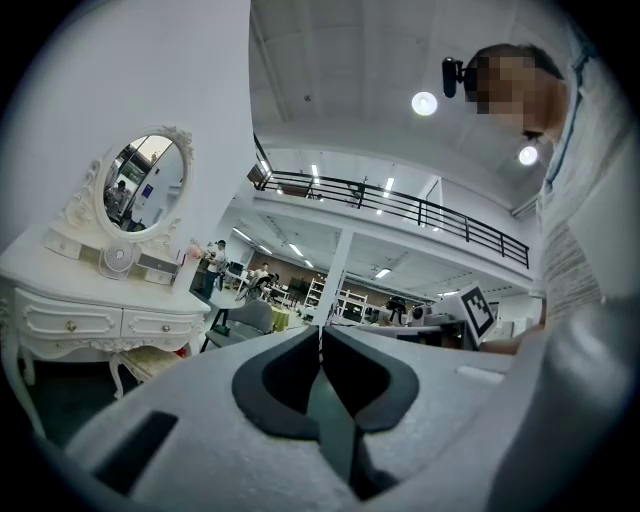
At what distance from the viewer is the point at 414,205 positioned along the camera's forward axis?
3129mm

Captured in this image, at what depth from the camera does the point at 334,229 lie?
3282mm

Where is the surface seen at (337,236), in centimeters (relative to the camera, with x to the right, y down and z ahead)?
(43.5, -43.3, 382.8)

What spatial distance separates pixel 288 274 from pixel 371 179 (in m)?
4.39

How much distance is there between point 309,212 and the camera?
3.21 m

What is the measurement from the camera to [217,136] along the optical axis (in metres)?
0.80

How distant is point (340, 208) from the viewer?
3.06 meters

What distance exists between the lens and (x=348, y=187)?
3.59 m

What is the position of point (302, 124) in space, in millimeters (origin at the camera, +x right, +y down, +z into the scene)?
(-559, -4015, 3850)

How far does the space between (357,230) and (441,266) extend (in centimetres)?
271.7

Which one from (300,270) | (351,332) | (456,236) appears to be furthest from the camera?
(300,270)

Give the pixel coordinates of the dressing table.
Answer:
(90,319)

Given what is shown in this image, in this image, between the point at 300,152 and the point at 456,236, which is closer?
the point at 456,236

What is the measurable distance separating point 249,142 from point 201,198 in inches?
27.79

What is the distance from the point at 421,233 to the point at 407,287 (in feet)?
9.82

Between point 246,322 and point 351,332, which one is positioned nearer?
point 351,332

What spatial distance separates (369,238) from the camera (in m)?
3.02

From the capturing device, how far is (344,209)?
303.7 centimetres
